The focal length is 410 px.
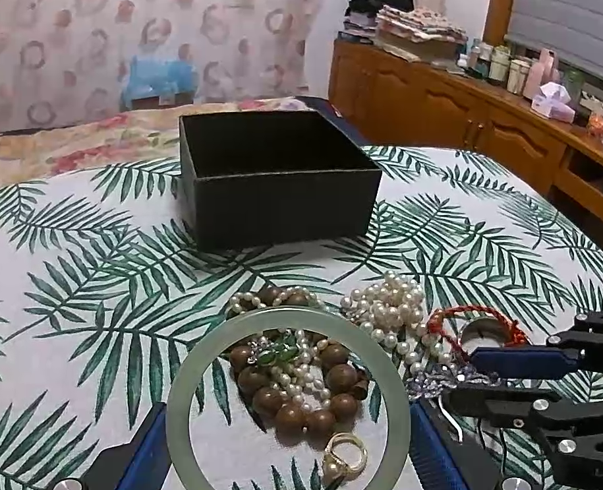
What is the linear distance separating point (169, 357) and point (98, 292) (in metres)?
0.072

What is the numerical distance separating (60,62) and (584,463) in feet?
7.336

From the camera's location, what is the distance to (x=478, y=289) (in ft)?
0.908

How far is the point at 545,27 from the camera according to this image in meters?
1.446

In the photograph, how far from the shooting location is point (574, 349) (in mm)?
170

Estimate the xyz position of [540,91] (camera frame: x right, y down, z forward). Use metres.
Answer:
(0.864, -0.591, 1.227)

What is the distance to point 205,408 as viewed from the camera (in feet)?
0.582

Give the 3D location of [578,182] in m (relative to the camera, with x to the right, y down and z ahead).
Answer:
(0.878, -0.233, 1.067)

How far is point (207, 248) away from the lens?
26.8 cm

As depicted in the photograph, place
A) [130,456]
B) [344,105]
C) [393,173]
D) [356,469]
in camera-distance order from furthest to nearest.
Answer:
[344,105]
[393,173]
[356,469]
[130,456]

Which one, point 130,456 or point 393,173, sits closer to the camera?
point 130,456

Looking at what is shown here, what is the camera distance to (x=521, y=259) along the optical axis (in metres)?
0.320

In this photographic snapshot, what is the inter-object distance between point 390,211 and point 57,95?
2.031 m

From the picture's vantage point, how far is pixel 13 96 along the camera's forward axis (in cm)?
157.8

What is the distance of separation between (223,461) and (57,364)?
107 millimetres

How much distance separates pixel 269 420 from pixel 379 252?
0.159 m

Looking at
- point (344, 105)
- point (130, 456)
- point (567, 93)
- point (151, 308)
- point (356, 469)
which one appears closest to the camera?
point (130, 456)

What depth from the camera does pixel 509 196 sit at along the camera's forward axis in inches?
16.67

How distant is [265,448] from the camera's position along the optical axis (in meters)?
0.165

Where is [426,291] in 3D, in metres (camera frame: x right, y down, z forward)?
(0.085, 0.030, 0.266)

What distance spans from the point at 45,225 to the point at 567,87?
5.729 ft

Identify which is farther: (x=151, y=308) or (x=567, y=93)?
(x=567, y=93)
